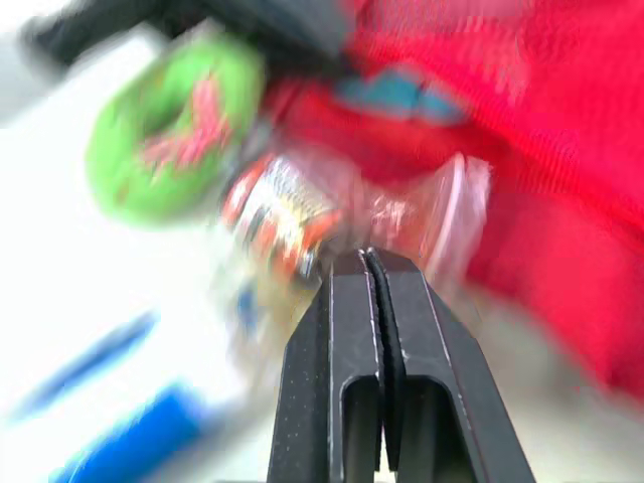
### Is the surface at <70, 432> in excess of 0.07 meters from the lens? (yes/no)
yes

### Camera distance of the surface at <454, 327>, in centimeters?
around 6.5 centimeters

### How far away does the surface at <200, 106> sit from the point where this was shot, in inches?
around 5.7 inches

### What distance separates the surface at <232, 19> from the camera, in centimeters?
around 14.6 centimeters

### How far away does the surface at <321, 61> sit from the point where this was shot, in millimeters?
around 141 millimeters

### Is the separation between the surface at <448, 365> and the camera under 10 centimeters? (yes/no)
yes

